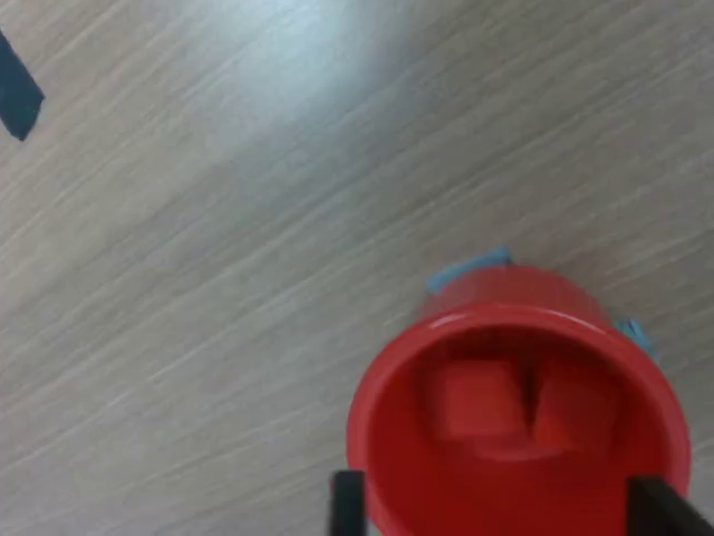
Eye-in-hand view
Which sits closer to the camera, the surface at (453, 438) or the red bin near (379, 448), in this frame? the red bin near (379, 448)
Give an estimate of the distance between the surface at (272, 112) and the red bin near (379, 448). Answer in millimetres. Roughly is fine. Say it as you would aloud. one hundred thirty millimetres
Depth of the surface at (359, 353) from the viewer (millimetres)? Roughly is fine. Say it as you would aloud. two hundred seventy-nine millimetres
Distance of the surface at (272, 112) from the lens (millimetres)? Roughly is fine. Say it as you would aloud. two hundred fifty-nine millimetres
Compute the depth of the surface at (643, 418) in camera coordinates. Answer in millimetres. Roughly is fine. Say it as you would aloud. two hundred thirteen millimetres
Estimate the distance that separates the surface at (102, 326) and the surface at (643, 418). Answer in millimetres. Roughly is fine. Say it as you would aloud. two hundred twenty millimetres
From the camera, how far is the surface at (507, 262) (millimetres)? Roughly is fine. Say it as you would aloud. two hundred fifty-six millimetres
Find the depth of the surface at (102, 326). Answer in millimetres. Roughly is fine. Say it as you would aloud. three hundred one millimetres
